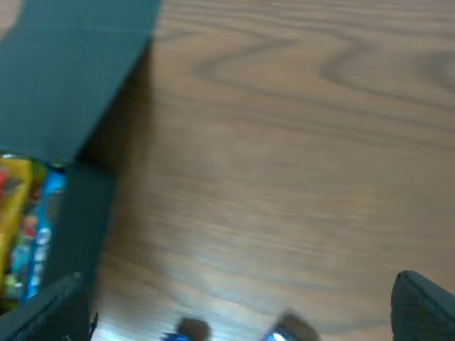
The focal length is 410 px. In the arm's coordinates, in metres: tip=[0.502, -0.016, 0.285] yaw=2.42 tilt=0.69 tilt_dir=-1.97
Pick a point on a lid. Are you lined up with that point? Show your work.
Lid: at (25, 108)
Spot straight below the gripper: (317, 263)
Error right in the picture ≈ -0.286 m
Error up in the picture ≈ 0.152 m
Picture right, in the arm's axes = (cos(yaw), sin(yaw)) = (cos(2.42), sin(2.42)) = (-0.751, 0.661)
Picture up, in the arm's axes = (-sin(yaw), cos(yaw)) = (-0.661, -0.751)
Move = error right × picture right + error up × picture up = -0.286 × (-0.751, 0.661) + 0.152 × (-0.661, -0.751) = (0.114, -0.303) m
Target = tip + move = (0.502, -0.016) + (0.114, -0.303) = (0.616, -0.319) m
Length of the move = √(0.114² + (-0.303)²) = 0.324 m
Lined up (within 0.02 m)? 0.324 ≥ 0.02, so no
